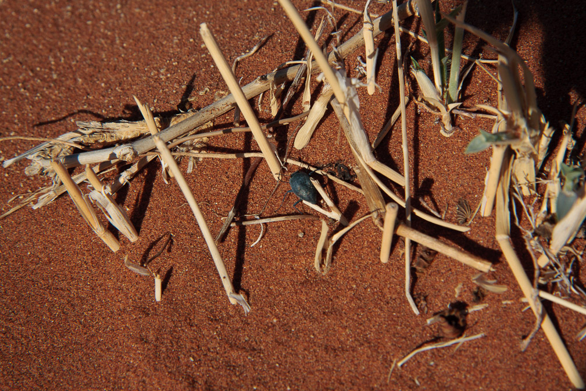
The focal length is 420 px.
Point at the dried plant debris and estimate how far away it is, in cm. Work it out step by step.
Pixel: (451, 320)
Edges: (440, 333), (465, 304)
Apparent size = sqrt((465 - 440)^2 + (333 - 304)^2) = 38 px
Actual size ≈ 1.2 cm
Distance from the camera = focal length * actual size / apparent size = 420 * 1.2 / 38 = 13.3 cm
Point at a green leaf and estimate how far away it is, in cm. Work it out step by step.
Pixel: (487, 141)
Edges: (465, 147), (510, 134)
Apparent size = sqrt((510 - 465)^2 + (147 - 134)^2) = 47 px
Actual size ≈ 1.2 cm
Distance from the camera = focal length * actual size / apparent size = 420 * 1.2 / 47 = 10.7 cm
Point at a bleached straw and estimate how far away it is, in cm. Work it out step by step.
Pixel: (196, 213)
Edges: (136, 100), (245, 312)
Apparent size = sqrt((245 - 136)^2 + (312 - 100)^2) = 238 px
Actual size ≈ 7.4 cm
Distance from the camera = focal length * actual size / apparent size = 420 * 7.4 / 238 = 13.1 cm
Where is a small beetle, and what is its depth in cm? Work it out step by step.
Pixel: (302, 188)
Edges: (293, 173), (314, 204)
Apparent size = sqrt((314 - 293)^2 + (204 - 173)^2) = 37 px
Actual size ≈ 1.3 cm
Distance from the camera = focal length * actual size / apparent size = 420 * 1.3 / 37 = 14.8 cm
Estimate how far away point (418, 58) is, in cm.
15.8
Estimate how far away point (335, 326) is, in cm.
13.4
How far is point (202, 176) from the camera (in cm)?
15.8
